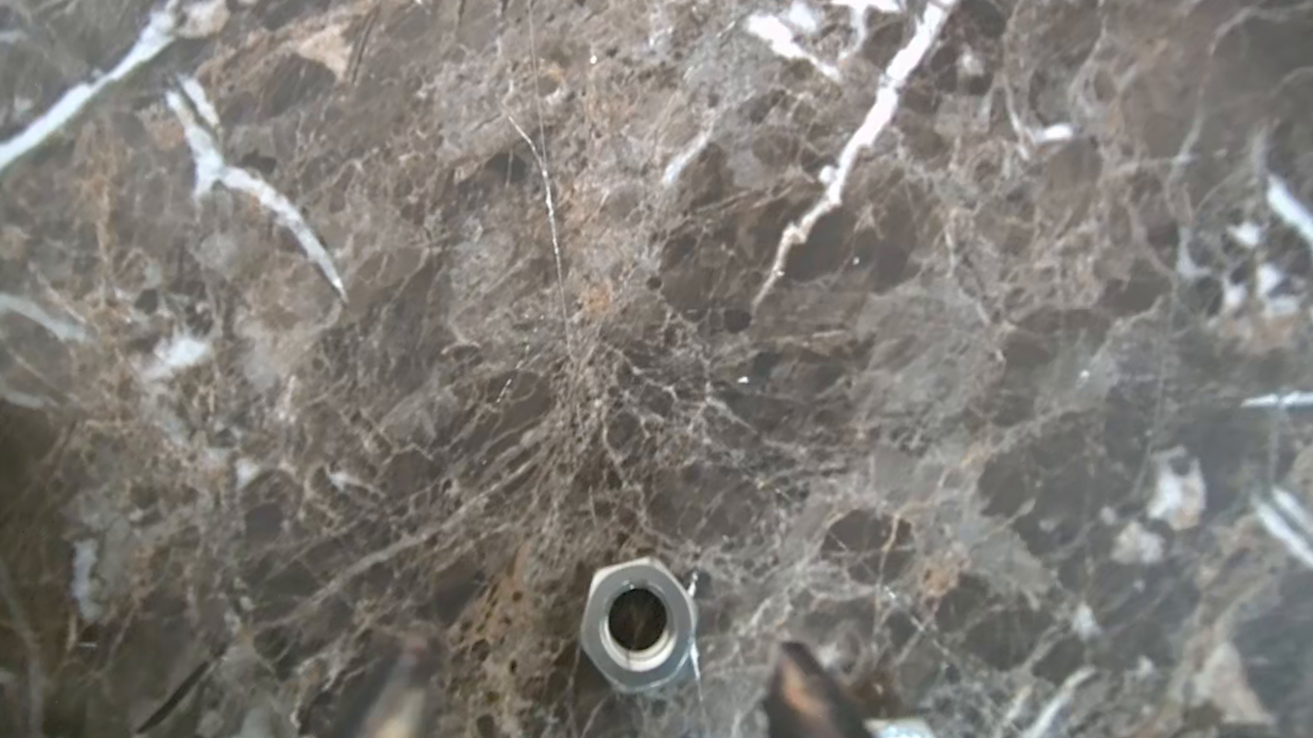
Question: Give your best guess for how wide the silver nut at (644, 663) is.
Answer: 2.4 cm

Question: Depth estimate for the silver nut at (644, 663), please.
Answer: 12.7 cm

